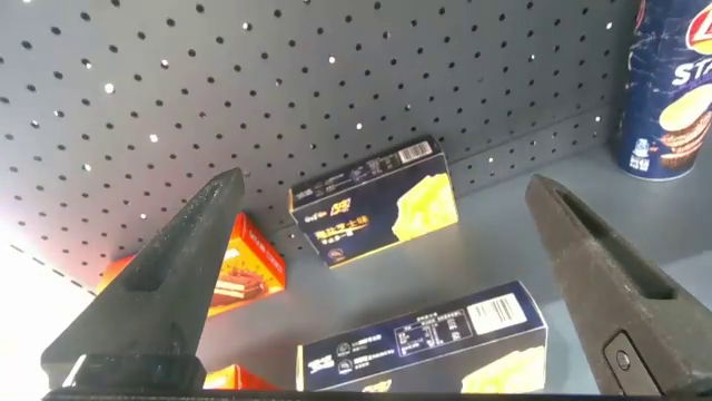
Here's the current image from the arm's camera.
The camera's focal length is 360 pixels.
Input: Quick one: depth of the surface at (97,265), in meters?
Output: That's 0.421 m.
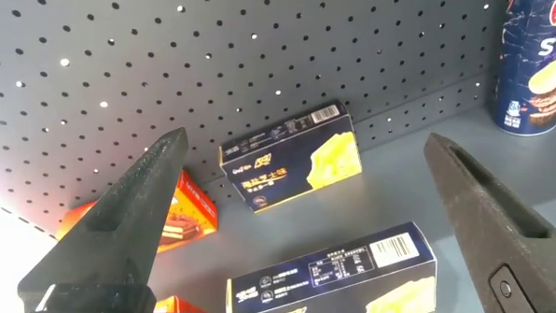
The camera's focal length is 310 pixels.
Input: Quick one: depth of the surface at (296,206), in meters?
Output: That's 0.418 m.
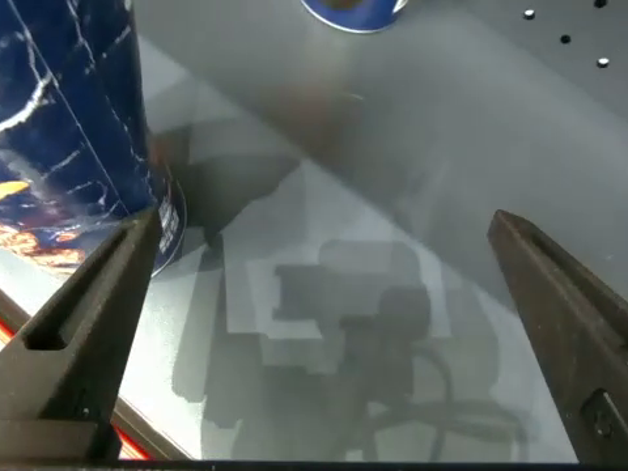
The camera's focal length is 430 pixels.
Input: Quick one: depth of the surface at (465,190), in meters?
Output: That's 0.240 m.
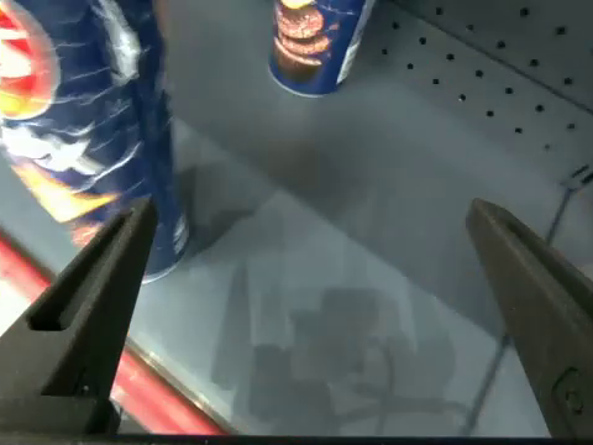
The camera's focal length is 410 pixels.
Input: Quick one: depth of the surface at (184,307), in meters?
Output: That's 0.234 m.
